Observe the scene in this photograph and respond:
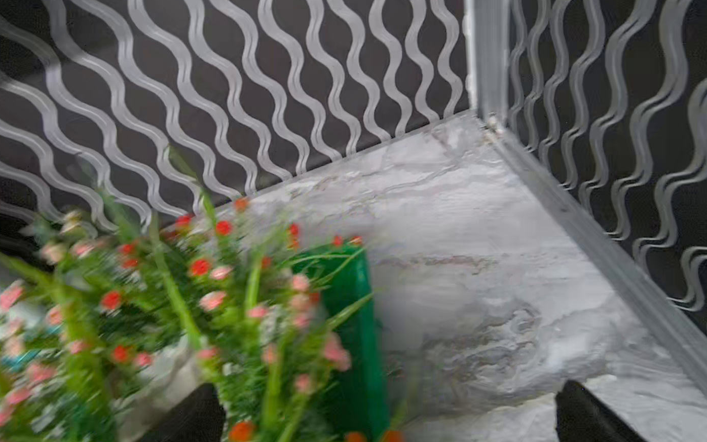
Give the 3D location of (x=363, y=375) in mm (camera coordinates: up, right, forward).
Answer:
(-100, 8, 239)

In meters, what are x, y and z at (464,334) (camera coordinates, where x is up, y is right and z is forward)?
(-0.093, 0.098, 0.293)

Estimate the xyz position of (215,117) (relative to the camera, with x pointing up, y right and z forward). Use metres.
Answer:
(0.126, -0.177, 0.466)

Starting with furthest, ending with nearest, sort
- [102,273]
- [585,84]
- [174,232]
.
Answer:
[585,84], [174,232], [102,273]

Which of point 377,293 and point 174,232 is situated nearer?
point 174,232

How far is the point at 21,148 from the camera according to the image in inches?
17.94

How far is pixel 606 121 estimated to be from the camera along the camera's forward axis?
290 millimetres

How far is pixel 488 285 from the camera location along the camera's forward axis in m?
0.313

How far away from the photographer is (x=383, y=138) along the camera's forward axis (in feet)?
1.688

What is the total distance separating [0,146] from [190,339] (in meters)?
0.435

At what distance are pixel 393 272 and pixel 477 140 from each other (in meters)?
0.215

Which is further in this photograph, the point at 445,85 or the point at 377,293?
the point at 445,85

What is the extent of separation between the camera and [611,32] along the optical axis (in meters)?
0.250

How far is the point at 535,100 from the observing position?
0.393 metres

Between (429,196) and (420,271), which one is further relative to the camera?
(429,196)

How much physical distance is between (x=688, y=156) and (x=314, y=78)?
396mm

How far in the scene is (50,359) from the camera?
0.674 feet

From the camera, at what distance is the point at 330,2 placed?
40.0 centimetres

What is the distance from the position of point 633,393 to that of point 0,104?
26.27 inches

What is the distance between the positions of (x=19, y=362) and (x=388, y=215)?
1.012 feet

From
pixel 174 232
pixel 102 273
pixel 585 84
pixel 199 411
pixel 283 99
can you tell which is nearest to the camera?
pixel 199 411

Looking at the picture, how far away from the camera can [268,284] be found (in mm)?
206

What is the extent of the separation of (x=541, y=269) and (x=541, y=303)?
3.4 centimetres
